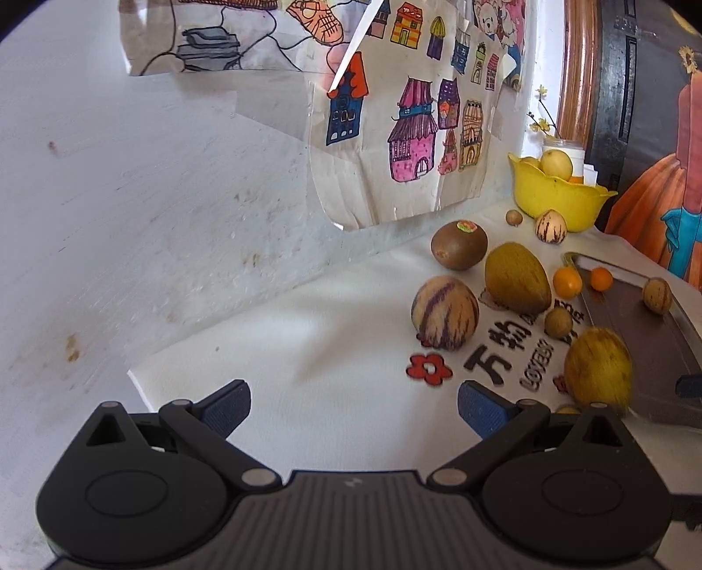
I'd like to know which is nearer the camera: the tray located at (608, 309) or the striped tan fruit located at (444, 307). The striped tan fruit sits closer.
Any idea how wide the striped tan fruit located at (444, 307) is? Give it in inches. Around 1.9 inches, I'd say.
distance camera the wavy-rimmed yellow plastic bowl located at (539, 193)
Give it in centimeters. Its depth is about 46.1 centimeters.
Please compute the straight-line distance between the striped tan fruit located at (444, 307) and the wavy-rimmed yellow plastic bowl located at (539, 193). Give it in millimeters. About 404 millimeters apart.
